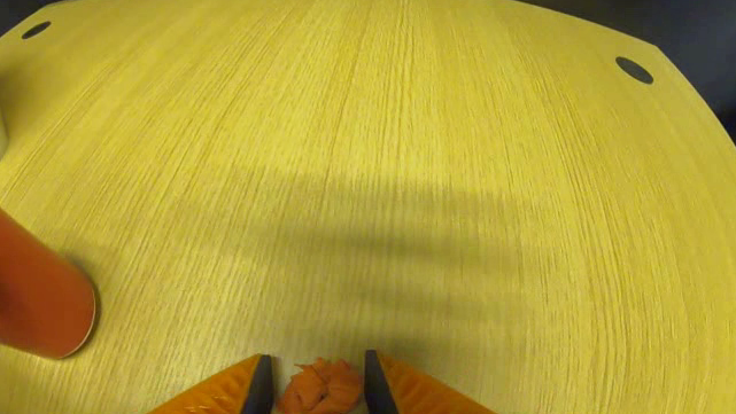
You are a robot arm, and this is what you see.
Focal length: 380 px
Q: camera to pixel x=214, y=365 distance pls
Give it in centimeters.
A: Somewhere near 13.7 cm.
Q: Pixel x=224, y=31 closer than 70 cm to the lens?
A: yep
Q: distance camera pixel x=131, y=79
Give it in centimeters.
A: Roughly 24.8 cm.
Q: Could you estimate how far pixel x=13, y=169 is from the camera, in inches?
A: 7.2 in or so.
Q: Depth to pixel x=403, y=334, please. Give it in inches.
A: Pixel x=403, y=334 sits about 6.1 in away.
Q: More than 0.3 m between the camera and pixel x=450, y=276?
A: nope
